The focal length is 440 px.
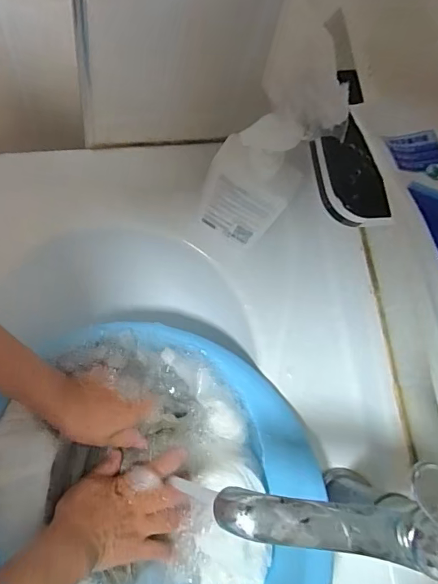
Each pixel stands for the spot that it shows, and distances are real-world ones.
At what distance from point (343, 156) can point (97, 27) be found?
9.25 inches

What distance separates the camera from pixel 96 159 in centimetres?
50.4

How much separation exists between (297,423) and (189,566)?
0.178m

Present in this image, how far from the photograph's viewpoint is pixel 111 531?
40.8 centimetres

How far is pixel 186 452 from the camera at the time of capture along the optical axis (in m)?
0.479

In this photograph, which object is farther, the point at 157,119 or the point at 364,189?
the point at 157,119

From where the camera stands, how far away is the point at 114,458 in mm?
474

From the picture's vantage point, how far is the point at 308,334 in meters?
0.523

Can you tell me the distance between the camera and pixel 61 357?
1.514ft

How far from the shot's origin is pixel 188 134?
0.522 m

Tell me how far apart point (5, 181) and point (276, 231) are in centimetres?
31.2

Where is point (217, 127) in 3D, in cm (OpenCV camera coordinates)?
(-1.2, -18.5, 51.6)

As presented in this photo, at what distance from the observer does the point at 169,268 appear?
1.721 ft

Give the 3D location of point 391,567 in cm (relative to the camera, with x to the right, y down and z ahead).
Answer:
(14.8, 25.8, 46.3)

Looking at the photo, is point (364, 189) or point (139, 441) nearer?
point (364, 189)

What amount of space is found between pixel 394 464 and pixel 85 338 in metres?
0.331

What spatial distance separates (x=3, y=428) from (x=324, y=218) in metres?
0.400

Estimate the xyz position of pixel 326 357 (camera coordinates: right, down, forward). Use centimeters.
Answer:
(10.2, 7.0, 51.5)

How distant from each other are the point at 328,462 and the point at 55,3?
52.8 centimetres

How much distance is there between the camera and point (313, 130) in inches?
12.62
